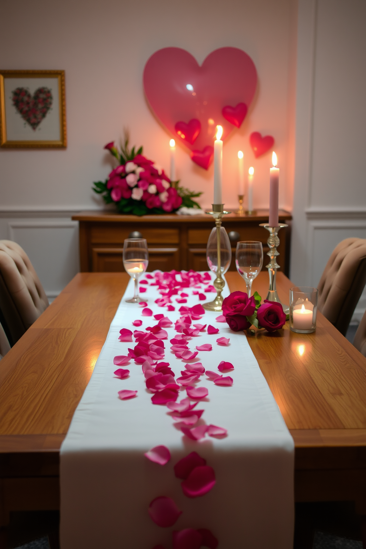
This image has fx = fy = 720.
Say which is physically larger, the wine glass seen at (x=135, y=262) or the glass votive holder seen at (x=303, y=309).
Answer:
wine glass
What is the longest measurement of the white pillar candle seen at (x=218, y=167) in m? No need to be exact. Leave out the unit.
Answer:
0.2
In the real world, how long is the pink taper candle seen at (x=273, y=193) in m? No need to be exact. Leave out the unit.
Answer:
0.2
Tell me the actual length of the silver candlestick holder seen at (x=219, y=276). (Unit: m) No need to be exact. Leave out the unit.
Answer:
0.3
